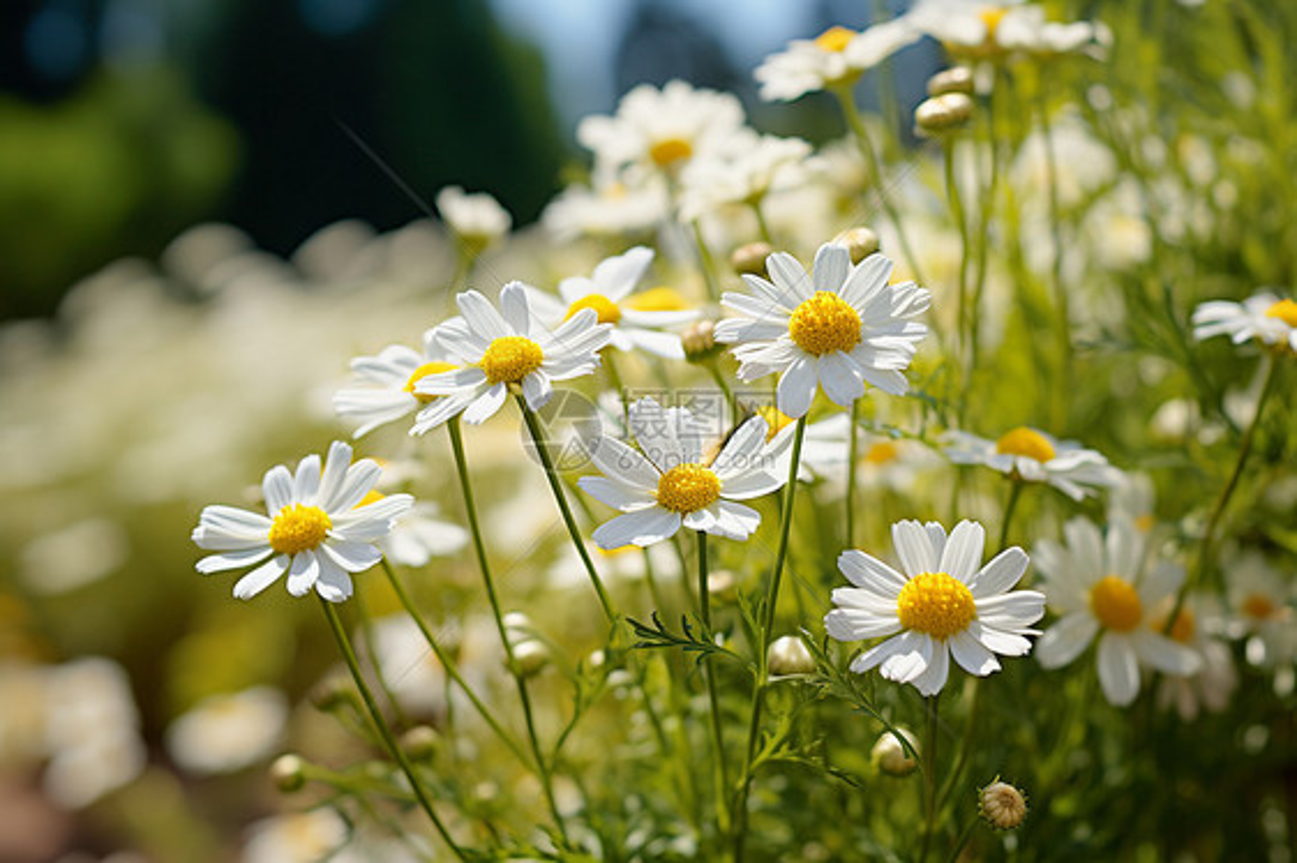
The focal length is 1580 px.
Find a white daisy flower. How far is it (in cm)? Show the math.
Location: (935, 605)
Edges: (825, 617), (1044, 598)
Apparent size = sqrt((1044 - 825)**2 + (617 - 598)**2) = 220 px
Physical size ~ 3.4 cm
Distance = focal length * physical size / apparent size = 1580 * 3.4 / 220 = 24.4 cm
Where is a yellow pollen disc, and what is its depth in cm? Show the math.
Location: (935, 605)
Edges: (896, 598), (975, 610)
Apparent size = sqrt((975 - 896)**2 + (610 - 598)**2) = 80 px
Physical size ~ 1.2 cm
Distance = focal length * physical size / apparent size = 1580 * 1.2 / 80 = 23.7 cm
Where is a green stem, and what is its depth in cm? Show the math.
Location: (501, 626)
Edges: (451, 423), (566, 838)
Apparent size = sqrt((566 - 451)**2 + (838 - 423)**2) = 431 px
Physical size ~ 7.2 cm
Distance = focal length * physical size / apparent size = 1580 * 7.2 / 431 = 26.4 cm
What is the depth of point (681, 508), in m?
0.251
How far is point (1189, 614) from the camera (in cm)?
32.9
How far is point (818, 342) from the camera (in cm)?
25.2
